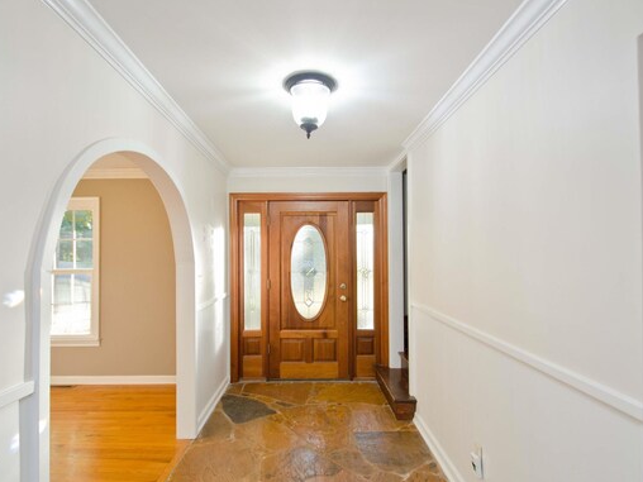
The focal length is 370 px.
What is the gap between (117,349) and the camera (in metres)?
4.00

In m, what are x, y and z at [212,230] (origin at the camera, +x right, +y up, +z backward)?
(-1.04, 0.09, -3.48)

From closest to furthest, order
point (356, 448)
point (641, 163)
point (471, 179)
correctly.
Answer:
point (641, 163) → point (471, 179) → point (356, 448)

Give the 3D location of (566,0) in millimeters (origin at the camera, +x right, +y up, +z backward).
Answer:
(845, 831, -1336)

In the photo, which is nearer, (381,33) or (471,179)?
(381,33)

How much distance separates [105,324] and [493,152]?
4.11 metres

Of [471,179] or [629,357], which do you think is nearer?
[629,357]

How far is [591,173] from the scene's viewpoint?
1221mm

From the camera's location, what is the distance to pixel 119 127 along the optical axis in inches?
69.4

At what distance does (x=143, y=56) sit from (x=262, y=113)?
0.88 meters

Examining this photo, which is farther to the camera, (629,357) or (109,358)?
(109,358)

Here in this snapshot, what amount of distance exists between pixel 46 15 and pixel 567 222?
1.96 m

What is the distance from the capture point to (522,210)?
1605mm

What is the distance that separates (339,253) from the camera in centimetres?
421

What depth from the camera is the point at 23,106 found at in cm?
117

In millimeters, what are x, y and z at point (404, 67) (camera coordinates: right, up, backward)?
(429, 903, -1970)

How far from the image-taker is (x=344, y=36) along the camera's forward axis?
1664 millimetres

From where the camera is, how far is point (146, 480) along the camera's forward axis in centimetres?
230

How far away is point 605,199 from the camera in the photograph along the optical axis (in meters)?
1.16

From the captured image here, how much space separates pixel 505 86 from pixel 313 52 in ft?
2.96

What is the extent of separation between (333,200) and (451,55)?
2.44 metres

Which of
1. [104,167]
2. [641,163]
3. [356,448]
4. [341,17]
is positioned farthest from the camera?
[104,167]

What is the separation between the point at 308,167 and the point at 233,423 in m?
2.63
